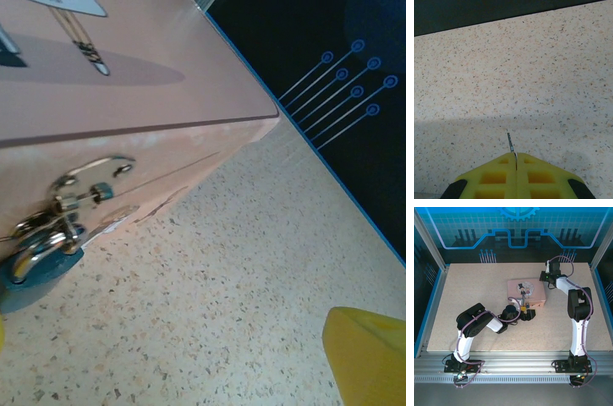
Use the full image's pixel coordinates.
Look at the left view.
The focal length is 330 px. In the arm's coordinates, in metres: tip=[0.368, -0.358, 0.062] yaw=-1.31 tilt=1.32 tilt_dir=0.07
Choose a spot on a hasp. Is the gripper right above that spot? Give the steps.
Hasp: pixel (86, 182)
Going straight down, the gripper lands at: (83, 368)
Offset right in the image ≈ -0.038 m
Offset up in the image ≈ 0.012 m
Image right, in the arm's axes = (cos(yaw), sin(yaw)) = (cos(-1.31), sin(-1.31)) = (0.258, -0.966)
Image up, in the arm's axes = (-sin(yaw), cos(yaw)) = (0.966, 0.258)
Move = offset right × image right + offset up × image up = -0.038 × (0.258, -0.966) + 0.012 × (0.966, 0.258) = (0.002, 0.040) m
Goal = tip + move = (0.368, -0.358) + (0.002, 0.040) = (0.370, -0.318) m
Distance to move = √(0.002² + 0.040²) = 0.040 m
Lined up (within 0.02 m)? 0.040 ≥ 0.02, so no
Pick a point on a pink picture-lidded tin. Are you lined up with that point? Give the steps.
Pink picture-lidded tin: pixel (56, 93)
Going straight down, the gripper lands at: (83, 368)
Offset right in the image ≈ -0.053 m
Offset up in the image ≈ 0.016 m
Image right, in the arm's axes = (cos(yaw), sin(yaw)) = (cos(-1.31), sin(-1.31)) = (0.258, -0.966)
Image up, in the arm's axes = (-sin(yaw), cos(yaw)) = (0.966, 0.258)
Move = offset right × image right + offset up × image up = -0.053 × (0.258, -0.966) + 0.016 × (0.966, 0.258) = (0.002, 0.055) m
Goal = tip + move = (0.368, -0.358) + (0.002, 0.055) = (0.370, -0.303) m
Distance to move = √(0.002² + 0.055²) = 0.055 m
Lined up (within 0.02 m)? 0.055 ≥ 0.02, so no
